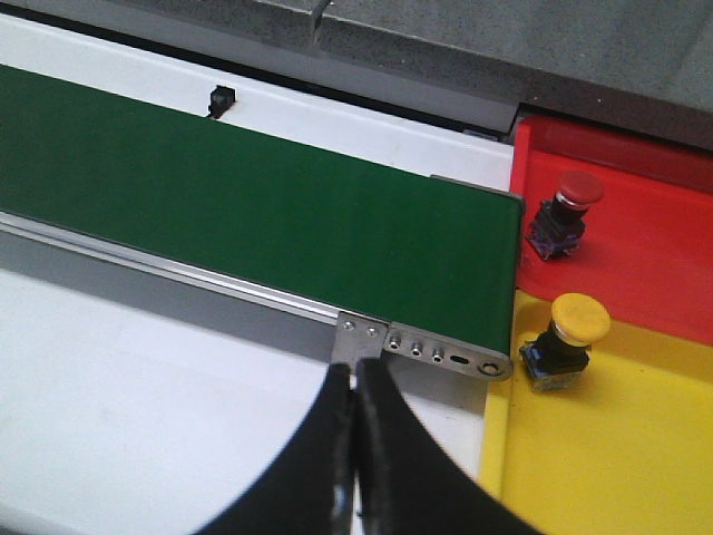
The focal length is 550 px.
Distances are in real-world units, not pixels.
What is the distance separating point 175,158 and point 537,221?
30.7 cm

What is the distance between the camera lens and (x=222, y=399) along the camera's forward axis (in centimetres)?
37.4

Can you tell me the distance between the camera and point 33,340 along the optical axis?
39.6cm

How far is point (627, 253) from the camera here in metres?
0.50

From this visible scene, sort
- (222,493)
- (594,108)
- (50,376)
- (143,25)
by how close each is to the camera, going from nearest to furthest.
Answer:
(222,493) → (50,376) → (594,108) → (143,25)

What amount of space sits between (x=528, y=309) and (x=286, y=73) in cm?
38.4

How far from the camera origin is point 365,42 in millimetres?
553

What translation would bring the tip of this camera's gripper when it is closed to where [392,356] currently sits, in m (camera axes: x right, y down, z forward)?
(0.026, 0.043, 0.290)

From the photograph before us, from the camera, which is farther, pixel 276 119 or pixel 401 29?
pixel 276 119

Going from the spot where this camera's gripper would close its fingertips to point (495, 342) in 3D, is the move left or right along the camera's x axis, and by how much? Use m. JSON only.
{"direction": "right", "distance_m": 0.086}

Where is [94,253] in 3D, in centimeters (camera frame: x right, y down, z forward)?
(-17.4, -0.1, 37.1)

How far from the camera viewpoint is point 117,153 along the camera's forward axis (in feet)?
1.39

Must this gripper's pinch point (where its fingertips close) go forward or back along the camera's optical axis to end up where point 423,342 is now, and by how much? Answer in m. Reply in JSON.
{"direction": "forward", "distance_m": 0.227}

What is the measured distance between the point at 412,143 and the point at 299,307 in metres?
0.29

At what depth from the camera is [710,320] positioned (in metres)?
0.46

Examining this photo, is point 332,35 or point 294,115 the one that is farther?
point 294,115

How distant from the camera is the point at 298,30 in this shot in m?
0.56

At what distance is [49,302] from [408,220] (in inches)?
10.91

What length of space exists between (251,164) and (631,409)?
335 millimetres

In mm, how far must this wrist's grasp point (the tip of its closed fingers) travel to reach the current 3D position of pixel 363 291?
243

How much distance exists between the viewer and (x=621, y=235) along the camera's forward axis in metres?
0.52

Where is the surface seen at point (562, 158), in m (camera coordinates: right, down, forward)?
(0.223, -0.102, 0.589)

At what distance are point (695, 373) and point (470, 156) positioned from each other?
0.29 metres

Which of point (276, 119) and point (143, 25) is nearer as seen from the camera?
point (276, 119)

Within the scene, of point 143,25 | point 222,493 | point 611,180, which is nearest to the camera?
point 222,493

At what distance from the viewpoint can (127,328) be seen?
1.319ft

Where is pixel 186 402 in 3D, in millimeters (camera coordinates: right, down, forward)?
(-111, 99, 369)
